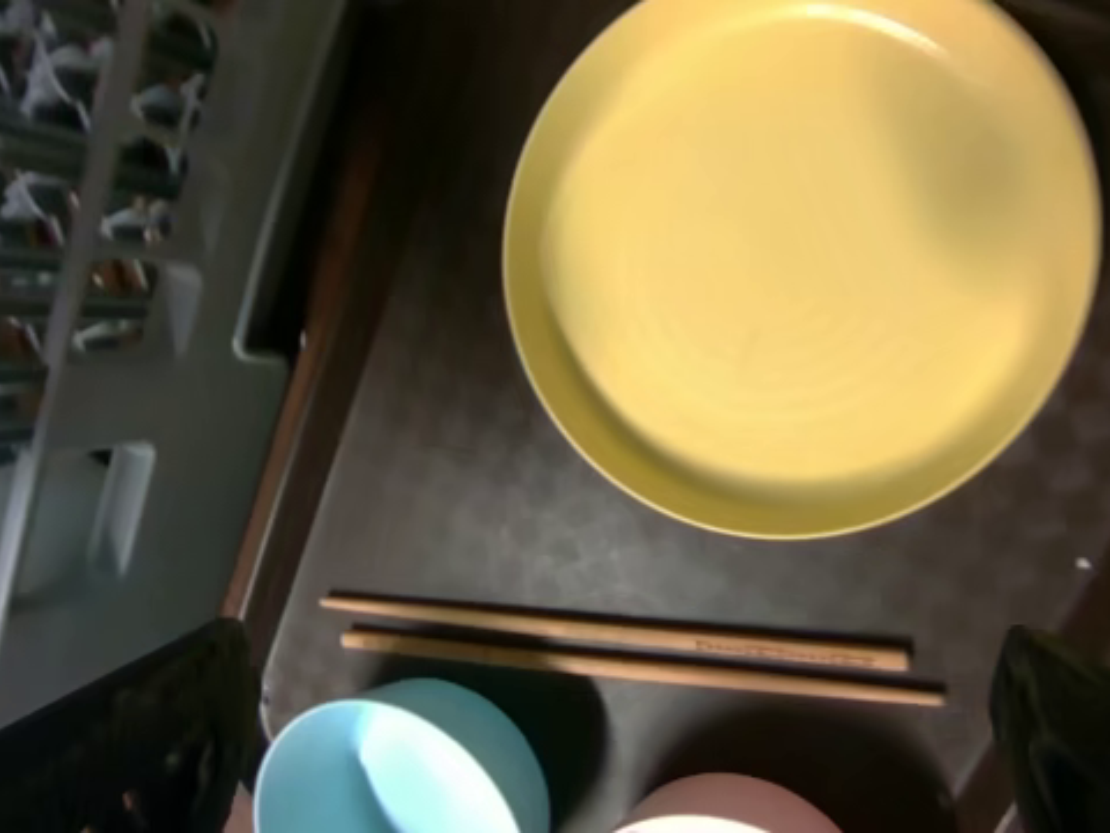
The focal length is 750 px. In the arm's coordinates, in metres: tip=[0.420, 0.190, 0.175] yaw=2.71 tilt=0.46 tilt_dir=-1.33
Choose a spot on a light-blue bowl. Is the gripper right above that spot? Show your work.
Light-blue bowl: at (408, 760)
Going straight down, the gripper lands at: (763, 477)
Gap right in the picture ≈ -0.150 m
Gap up in the picture ≈ -0.134 m
Picture right, in the arm's axes = (cos(yaw), sin(yaw)) = (cos(2.71), sin(2.71)) = (-0.908, 0.418)
Picture up, in the arm's axes = (-sin(yaw), cos(yaw)) = (-0.418, -0.908)
Move = gap right × picture right + gap up × picture up = -0.150 × (-0.908, 0.418) + (-0.134) × (-0.418, -0.908) = (0.192, 0.059) m
Goal = tip + move = (0.420, 0.190) + (0.192, 0.059) = (0.612, 0.249) m
Distance to move = √(0.192² + 0.059²) = 0.201 m
Lined up (within 0.02 m)? 0.201 ≥ 0.02, so no
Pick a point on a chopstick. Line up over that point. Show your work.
Chopstick: at (697, 639)
Going straight down, the gripper lands at: (763, 477)
Gap right in the picture ≈ -0.023 m
Gap up in the picture ≈ -0.063 m
Picture right, in the arm's axes = (cos(yaw), sin(yaw)) = (cos(2.71), sin(2.71)) = (-0.908, 0.418)
Picture up, in the arm's axes = (-sin(yaw), cos(yaw)) = (-0.418, -0.908)
Move = gap right × picture right + gap up × picture up = -0.023 × (-0.908, 0.418) + (-0.063) × (-0.418, -0.908) = (0.047, 0.048) m
Goal = tip + move = (0.420, 0.190) + (0.047, 0.048) = (0.467, 0.238) m
Distance to move = √(0.047² + 0.048²) = 0.067 m
Lined up already (within 0.02 m)? 0.067 ≥ 0.02, so no
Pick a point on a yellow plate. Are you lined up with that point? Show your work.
Yellow plate: at (803, 218)
Going straight down, the gripper lands at: (763, 477)
Gap right in the picture ≈ 0.012 m
Gap up in the picture ≈ 0.089 m
Picture right, in the arm's axes = (cos(yaw), sin(yaw)) = (cos(2.71), sin(2.71)) = (-0.908, 0.418)
Picture up, in the arm's axes = (-sin(yaw), cos(yaw)) = (-0.418, -0.908)
Move = gap right × picture right + gap up × picture up = 0.012 × (-0.908, 0.418) + 0.089 × (-0.418, -0.908) = (-0.048, -0.076) m
Goal = tip + move = (0.420, 0.190) + (-0.048, -0.076) = (0.372, 0.114) m
Distance to move = √((-0.048)² + (-0.076)²) = 0.090 m
Lined up (within 0.02 m)? 0.090 ≥ 0.02, so no
